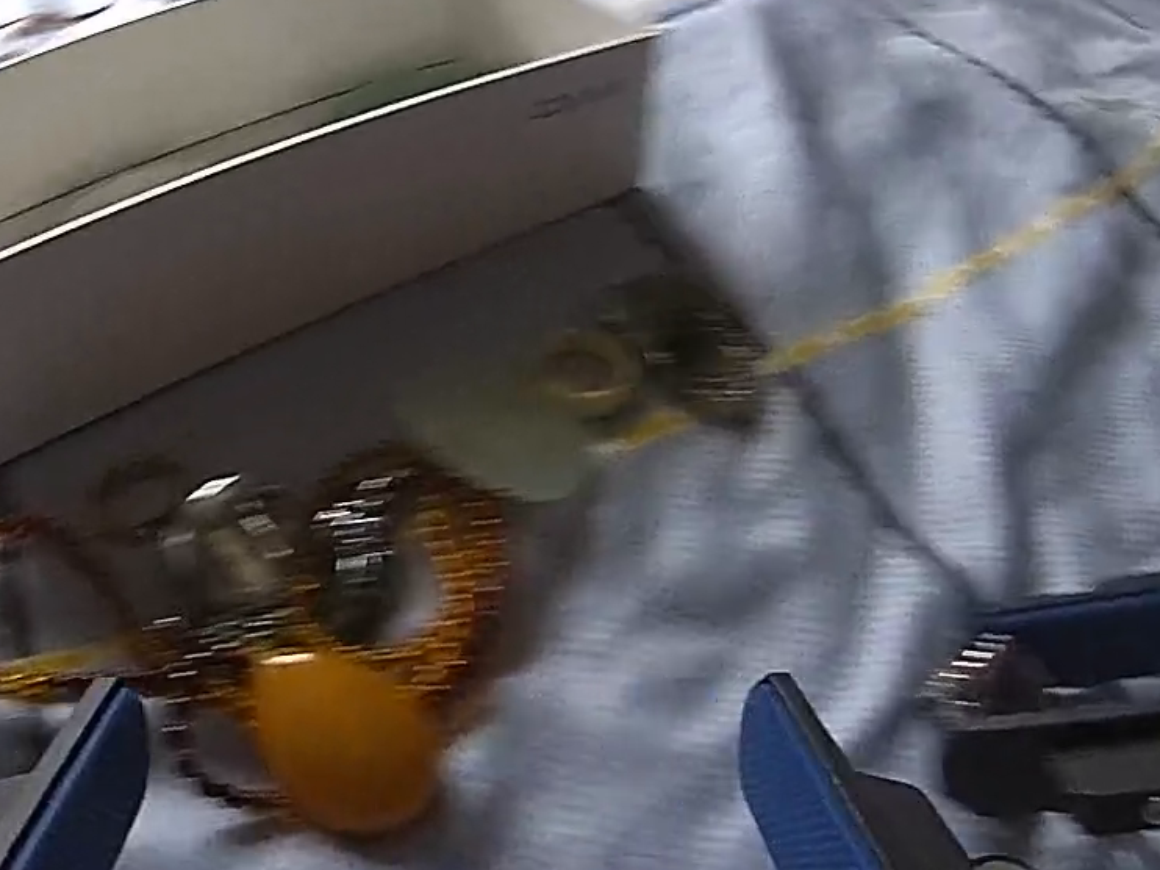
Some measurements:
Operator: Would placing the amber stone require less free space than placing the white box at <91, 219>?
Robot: Yes.
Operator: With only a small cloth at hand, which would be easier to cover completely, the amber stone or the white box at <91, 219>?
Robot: The amber stone.
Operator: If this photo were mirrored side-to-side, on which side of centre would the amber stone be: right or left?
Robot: Right.
